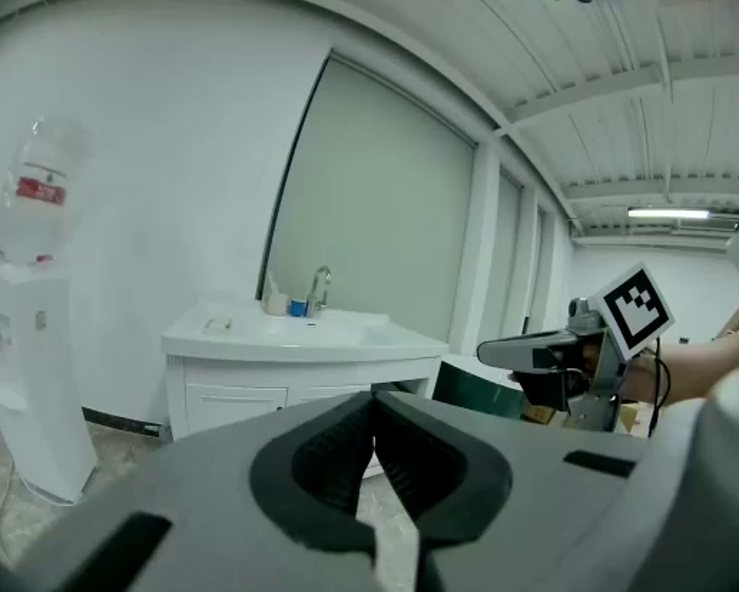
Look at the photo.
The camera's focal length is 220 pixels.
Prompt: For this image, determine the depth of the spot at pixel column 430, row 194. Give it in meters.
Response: 1.60 m

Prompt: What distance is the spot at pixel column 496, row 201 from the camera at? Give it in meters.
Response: 1.82 m

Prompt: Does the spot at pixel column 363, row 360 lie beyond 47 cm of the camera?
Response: yes

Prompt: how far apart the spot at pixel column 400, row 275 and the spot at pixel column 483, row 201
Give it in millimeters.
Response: 1131 mm

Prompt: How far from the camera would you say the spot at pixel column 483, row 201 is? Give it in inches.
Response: 69 in

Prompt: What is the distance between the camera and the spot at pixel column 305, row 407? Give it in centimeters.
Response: 9 cm

